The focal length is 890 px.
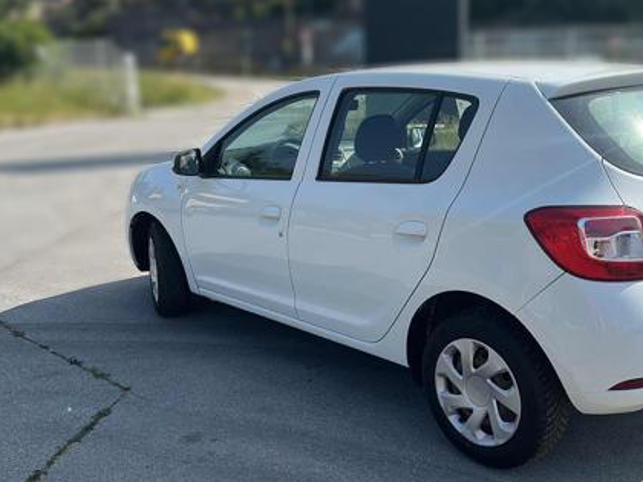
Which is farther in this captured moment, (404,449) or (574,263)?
(404,449)

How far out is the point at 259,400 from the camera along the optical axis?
468 cm

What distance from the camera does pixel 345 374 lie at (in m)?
5.01

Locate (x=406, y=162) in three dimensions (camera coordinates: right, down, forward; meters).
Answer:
(0.39, -0.36, 4.11)

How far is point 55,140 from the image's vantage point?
67.0 ft

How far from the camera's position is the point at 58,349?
5510 mm

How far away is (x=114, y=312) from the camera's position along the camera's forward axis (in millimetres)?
6195

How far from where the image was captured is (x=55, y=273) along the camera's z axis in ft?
24.3

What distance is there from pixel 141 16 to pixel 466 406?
173 ft

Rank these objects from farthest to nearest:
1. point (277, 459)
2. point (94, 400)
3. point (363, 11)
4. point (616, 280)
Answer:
point (363, 11) → point (94, 400) → point (277, 459) → point (616, 280)

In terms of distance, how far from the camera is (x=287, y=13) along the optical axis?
69.5m

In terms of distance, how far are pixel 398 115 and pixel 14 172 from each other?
39.5 ft

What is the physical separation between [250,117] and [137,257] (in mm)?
1639

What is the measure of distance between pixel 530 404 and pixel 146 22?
54505 millimetres

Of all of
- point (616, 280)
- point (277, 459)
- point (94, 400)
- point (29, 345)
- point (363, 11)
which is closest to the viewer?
point (616, 280)

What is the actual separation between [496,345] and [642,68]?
1554 millimetres

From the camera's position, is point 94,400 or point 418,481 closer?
point 418,481

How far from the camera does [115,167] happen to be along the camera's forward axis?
48.3ft

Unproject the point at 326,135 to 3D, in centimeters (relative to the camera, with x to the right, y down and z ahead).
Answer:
(3, -54, 459)

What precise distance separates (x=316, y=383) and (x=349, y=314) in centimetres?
66

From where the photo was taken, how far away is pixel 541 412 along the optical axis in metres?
3.60

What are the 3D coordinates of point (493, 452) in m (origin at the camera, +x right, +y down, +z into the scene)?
(0.75, 0.92, 3.82)
